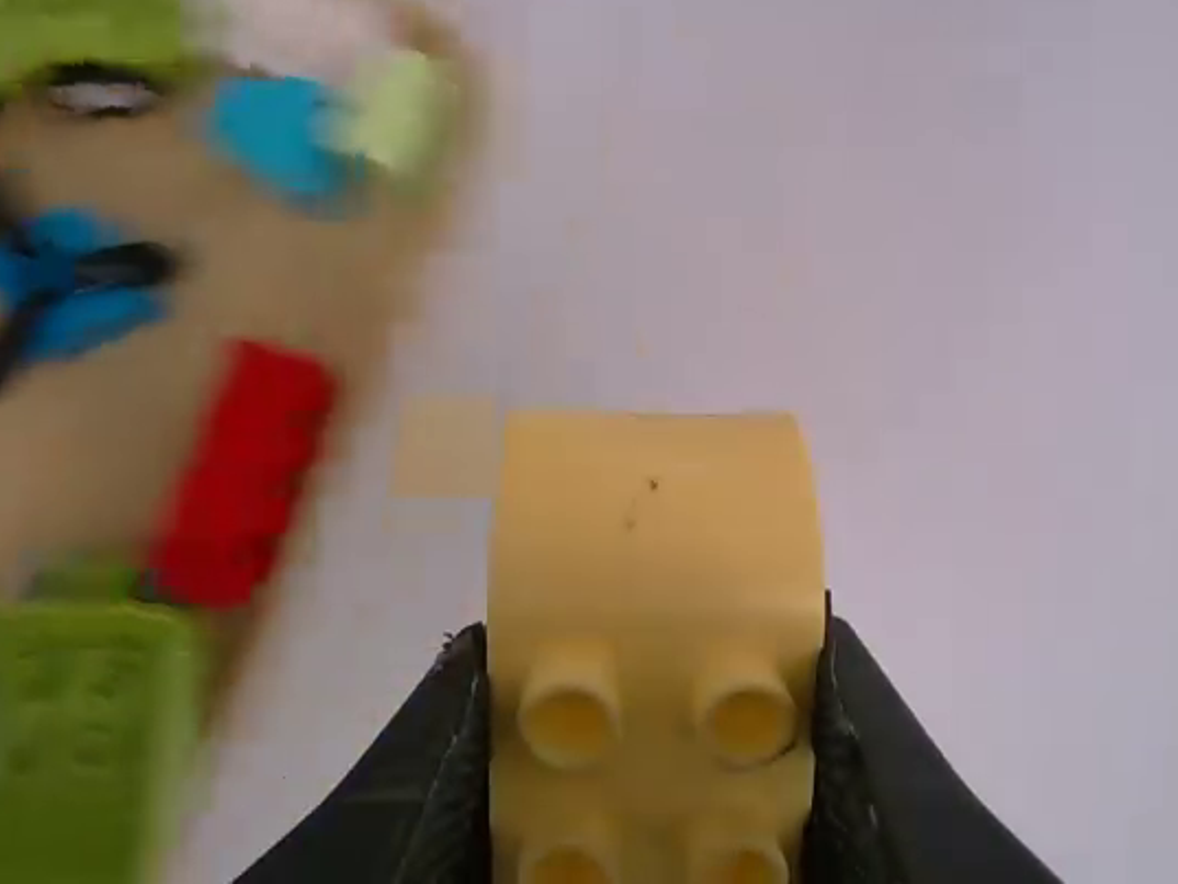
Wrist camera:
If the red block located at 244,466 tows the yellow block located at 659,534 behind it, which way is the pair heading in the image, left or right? left
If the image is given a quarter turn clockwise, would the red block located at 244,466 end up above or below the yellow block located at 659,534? above
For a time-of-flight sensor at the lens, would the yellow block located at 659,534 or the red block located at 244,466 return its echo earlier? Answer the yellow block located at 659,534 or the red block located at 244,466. the yellow block
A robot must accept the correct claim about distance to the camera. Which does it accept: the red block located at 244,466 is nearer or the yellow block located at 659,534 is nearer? the yellow block is nearer
